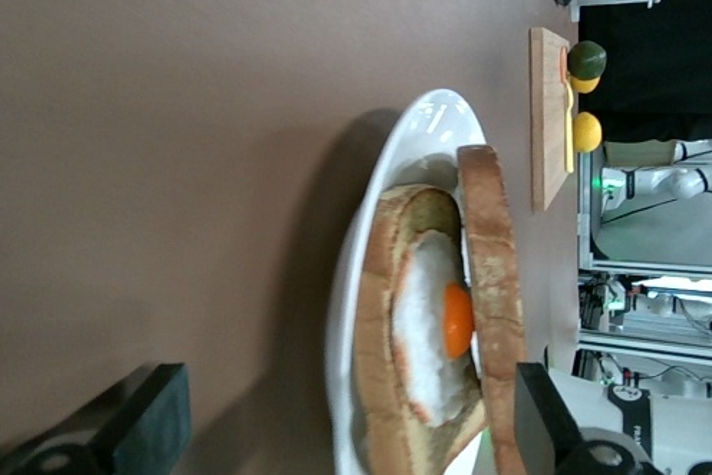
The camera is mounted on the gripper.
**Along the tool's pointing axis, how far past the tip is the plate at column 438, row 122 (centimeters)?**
12 cm.

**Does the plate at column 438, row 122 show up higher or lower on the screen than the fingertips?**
Higher.

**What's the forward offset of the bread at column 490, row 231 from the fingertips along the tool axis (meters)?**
0.07 m.

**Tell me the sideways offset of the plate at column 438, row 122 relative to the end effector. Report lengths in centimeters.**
Right by 3 cm.

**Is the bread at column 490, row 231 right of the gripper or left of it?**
Right.

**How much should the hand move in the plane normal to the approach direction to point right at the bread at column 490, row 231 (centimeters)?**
Right by 5 cm, then up by 3 cm.

